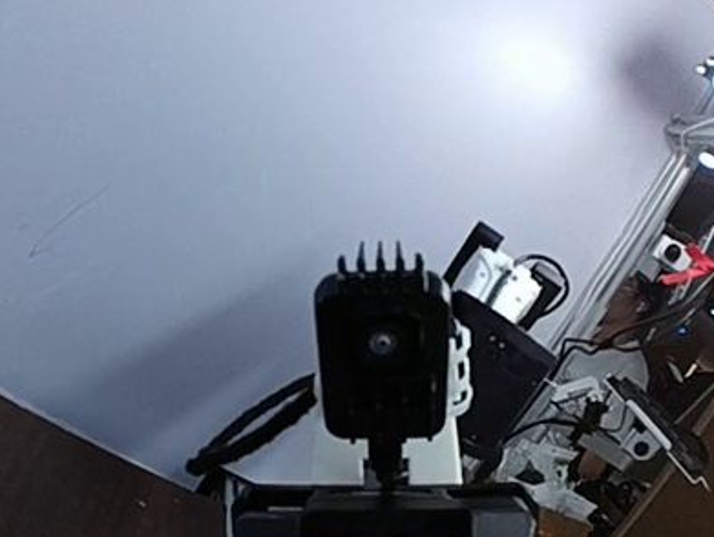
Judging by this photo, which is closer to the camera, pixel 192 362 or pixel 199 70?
pixel 199 70

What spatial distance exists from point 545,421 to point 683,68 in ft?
1.754

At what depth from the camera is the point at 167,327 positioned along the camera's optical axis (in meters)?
0.701

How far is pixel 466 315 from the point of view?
259 millimetres

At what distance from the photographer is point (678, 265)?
2.495 ft

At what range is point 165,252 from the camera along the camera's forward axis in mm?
682

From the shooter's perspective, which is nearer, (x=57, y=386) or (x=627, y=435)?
(x=57, y=386)

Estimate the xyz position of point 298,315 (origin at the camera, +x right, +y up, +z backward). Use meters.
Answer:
(-0.070, -0.056, -0.731)

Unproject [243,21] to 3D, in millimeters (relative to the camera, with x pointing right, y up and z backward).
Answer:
(-124, 276, -641)

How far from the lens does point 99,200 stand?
0.653 m

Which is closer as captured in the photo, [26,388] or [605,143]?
[26,388]

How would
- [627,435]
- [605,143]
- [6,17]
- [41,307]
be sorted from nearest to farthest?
[6,17] < [41,307] < [605,143] < [627,435]

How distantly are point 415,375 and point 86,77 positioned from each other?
60.2cm

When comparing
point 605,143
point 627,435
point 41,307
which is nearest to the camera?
point 41,307

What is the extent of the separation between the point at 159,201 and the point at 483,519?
1.915ft

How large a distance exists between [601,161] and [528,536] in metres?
0.697

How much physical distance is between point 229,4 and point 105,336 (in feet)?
1.346

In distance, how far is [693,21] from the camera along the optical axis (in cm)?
74.4

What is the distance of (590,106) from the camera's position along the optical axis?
2.441 ft

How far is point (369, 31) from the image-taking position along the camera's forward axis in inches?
26.42

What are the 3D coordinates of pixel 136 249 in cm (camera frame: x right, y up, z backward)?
(-25.3, 2.4, -67.4)

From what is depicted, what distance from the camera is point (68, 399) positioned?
69.2 centimetres

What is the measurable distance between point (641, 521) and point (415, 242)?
2.668 meters
